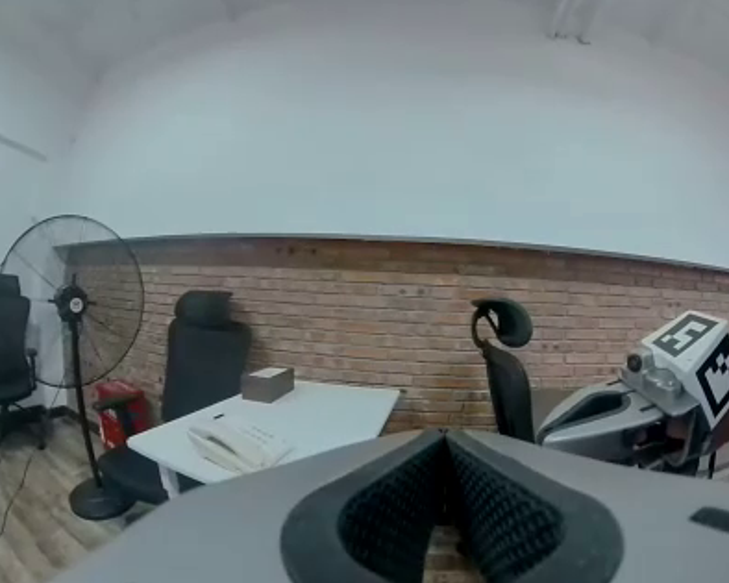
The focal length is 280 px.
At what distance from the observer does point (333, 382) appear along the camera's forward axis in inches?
52.95

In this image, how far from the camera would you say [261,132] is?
1382 millimetres

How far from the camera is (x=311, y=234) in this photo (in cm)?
128.7

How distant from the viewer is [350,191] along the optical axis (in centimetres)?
124.6

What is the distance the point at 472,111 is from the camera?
3.724 ft

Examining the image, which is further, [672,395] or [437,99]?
[437,99]

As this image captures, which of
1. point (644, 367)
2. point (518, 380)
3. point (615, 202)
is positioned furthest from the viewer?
point (615, 202)

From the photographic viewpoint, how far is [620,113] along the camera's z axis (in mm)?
944

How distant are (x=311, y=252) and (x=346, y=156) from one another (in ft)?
1.61

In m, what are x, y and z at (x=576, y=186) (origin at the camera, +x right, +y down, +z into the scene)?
(0.963, -0.511, 1.009)

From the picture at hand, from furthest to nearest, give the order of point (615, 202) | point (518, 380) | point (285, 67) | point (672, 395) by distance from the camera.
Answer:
point (285, 67) → point (615, 202) → point (518, 380) → point (672, 395)

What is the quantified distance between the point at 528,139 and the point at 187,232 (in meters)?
1.79

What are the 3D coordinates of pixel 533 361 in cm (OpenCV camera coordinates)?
(78.1, 34.2, 112.8)

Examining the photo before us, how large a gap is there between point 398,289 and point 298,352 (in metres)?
0.58

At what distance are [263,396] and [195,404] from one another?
54.9cm

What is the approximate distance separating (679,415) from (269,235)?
57.40 inches

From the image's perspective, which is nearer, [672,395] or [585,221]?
[672,395]

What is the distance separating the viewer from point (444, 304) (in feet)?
4.09

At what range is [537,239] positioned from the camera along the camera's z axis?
1048mm

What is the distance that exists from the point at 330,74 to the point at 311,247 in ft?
3.08

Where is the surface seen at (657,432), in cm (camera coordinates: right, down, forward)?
(22.3, 11.8, 12.9)

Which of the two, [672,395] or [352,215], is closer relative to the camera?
[672,395]

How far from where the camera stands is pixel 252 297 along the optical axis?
1.47m
